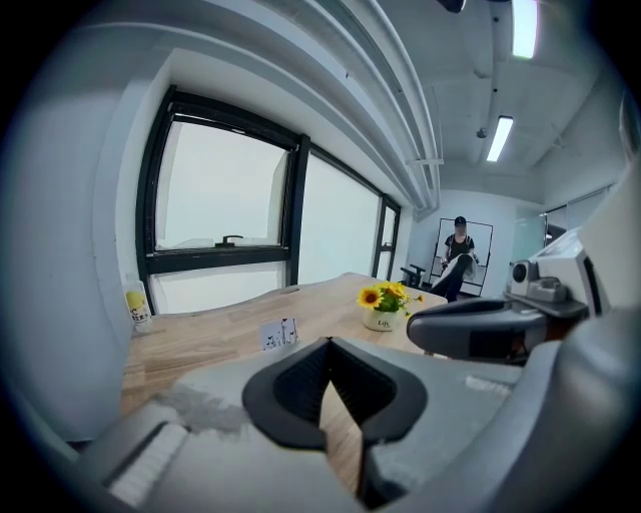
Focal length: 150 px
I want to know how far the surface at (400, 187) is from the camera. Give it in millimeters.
Roughly 1973 millimeters from the viewpoint.
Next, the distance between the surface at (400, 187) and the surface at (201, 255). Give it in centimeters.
Estimated: 242.6 centimeters.
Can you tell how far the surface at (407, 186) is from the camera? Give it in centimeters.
Close to 220.6 centimeters.
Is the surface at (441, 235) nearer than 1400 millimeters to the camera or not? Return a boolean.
false
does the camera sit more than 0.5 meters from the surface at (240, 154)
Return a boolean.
true
